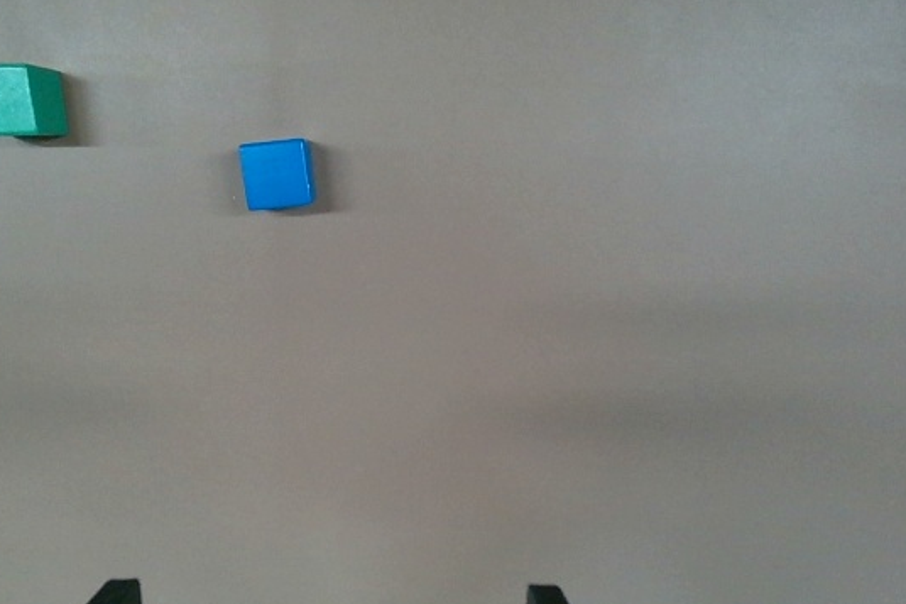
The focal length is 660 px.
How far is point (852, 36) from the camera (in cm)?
50.7
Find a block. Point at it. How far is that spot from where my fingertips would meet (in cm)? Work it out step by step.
Where the fingertips would meet: at (341, 599), depth ~ 16.4 cm
Block: at (14, 97), depth ~ 48.0 cm
Ahead = object depth - fingertip depth = 48.0 - 16.4 = 31.6 cm
Right of the fingertips ~ -26.3 cm
Down from the fingertips ~ -25.5 cm
Total distance = sqrt(ahead**2 + right**2 + down**2) = sqrt(31.6**2 + (-26.3)**2 + (-25.5)**2) = 48.4 cm
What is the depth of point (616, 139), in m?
0.532
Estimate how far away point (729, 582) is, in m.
0.658
